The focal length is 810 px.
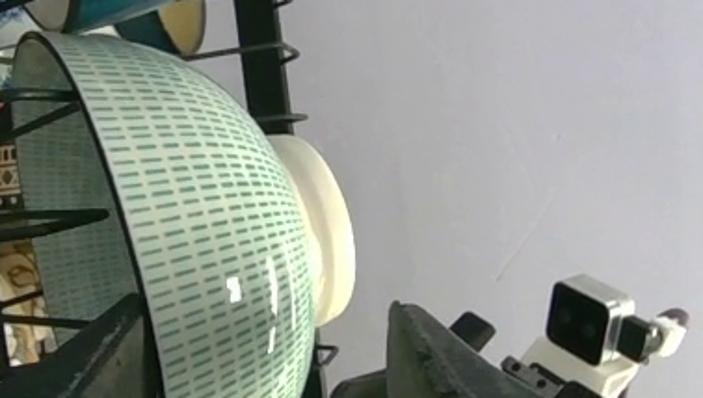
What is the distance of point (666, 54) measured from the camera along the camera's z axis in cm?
81.2

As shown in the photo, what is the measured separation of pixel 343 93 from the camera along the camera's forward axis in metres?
0.874

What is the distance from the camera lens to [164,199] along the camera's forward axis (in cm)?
13.3

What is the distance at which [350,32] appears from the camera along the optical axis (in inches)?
33.82

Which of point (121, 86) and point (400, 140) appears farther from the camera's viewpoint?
point (400, 140)

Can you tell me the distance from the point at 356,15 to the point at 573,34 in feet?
0.724

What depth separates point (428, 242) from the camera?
89.2cm

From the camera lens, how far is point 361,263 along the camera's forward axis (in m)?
0.913

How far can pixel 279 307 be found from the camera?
14.8 centimetres

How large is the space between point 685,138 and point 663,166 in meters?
0.034

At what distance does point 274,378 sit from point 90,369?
0.193 ft

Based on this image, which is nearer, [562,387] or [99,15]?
[99,15]

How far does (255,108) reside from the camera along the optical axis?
31.3 cm

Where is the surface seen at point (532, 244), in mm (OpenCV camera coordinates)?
(190, 49, 872)

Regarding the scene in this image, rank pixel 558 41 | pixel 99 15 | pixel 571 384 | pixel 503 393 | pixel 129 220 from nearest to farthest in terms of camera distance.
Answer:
pixel 503 393, pixel 129 220, pixel 99 15, pixel 571 384, pixel 558 41

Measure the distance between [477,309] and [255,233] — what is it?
2.537ft

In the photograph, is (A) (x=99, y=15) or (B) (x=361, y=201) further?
(B) (x=361, y=201)

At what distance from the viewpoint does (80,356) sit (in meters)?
0.101

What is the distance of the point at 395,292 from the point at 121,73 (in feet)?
2.571

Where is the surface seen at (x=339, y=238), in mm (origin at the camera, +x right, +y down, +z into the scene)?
(-3, 9, 180)

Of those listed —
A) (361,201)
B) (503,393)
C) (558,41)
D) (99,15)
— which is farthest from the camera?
(361,201)

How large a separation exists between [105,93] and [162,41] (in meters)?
0.563

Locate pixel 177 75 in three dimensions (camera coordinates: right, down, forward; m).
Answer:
(-0.034, -0.024, 0.155)
